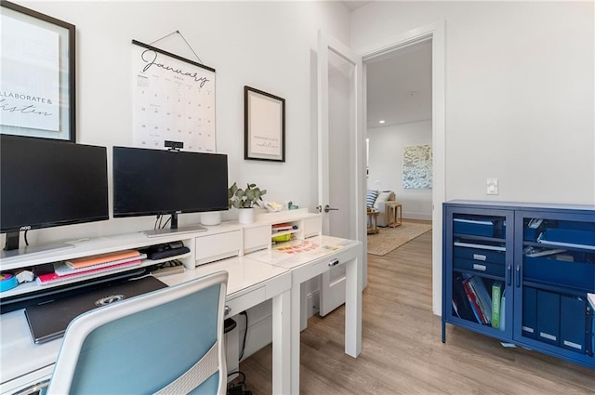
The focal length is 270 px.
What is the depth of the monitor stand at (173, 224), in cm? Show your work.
Edge pixels: (143, 233), (203, 227)
Physical span ~ 28.9 cm
Span in pixels = sqrt((203 - 143)**2 + (233 - 227)**2) = 60 px
Depth = focal length * physical span / span in pixels = 270 * 28.9 / 60 = 130.1 cm
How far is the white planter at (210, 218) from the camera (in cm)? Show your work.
Edge pixels: (200, 218), (221, 218)
Physical span ~ 12.0 cm
Span in pixels = 221 - 200 = 21 px
Depth = focal length * physical span / span in pixels = 270 * 12.0 / 21 = 154.3 cm
